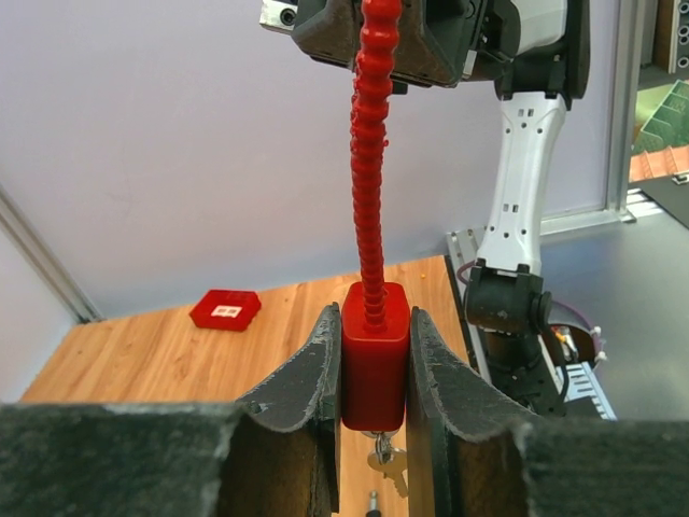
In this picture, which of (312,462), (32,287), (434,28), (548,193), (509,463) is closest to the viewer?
(509,463)

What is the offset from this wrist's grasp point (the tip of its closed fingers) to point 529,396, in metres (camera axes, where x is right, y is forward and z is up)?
(0.199, 0.362, -0.139)

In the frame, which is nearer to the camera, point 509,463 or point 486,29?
point 509,463

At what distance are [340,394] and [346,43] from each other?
0.105 m

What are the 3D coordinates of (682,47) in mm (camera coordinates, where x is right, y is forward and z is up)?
(1860, 2401, 1164)

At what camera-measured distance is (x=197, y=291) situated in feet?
3.058

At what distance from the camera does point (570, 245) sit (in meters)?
0.723

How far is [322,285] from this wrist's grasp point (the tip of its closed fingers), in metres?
0.665

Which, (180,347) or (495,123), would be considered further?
(180,347)

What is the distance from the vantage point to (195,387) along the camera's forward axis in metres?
0.690

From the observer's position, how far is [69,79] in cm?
71.4

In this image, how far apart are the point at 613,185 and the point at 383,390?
77.6 cm

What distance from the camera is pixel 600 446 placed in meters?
0.032

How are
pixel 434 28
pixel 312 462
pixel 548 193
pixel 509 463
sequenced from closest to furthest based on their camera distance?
pixel 509 463 → pixel 312 462 → pixel 434 28 → pixel 548 193

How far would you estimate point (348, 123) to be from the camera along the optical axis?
0.732 metres

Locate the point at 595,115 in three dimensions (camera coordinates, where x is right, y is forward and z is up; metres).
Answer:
(0.388, 0.687, 0.221)

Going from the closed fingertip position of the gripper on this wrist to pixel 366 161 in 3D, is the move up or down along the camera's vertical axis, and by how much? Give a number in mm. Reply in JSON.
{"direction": "up", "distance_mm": 36}

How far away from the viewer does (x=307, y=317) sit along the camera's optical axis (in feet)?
2.466

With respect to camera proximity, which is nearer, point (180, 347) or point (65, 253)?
point (180, 347)

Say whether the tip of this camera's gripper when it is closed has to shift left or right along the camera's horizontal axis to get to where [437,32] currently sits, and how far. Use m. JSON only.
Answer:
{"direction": "right", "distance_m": 0.018}

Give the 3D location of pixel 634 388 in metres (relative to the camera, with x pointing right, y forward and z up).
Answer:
(0.327, 0.494, -0.146)

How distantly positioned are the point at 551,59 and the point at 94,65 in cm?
62.5

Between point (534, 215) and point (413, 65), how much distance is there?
37.8 cm

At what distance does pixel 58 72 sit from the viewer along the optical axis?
0.709 meters

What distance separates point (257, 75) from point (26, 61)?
1.072ft

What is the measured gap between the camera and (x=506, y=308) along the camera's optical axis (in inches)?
18.78

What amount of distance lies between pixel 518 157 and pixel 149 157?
0.584 metres
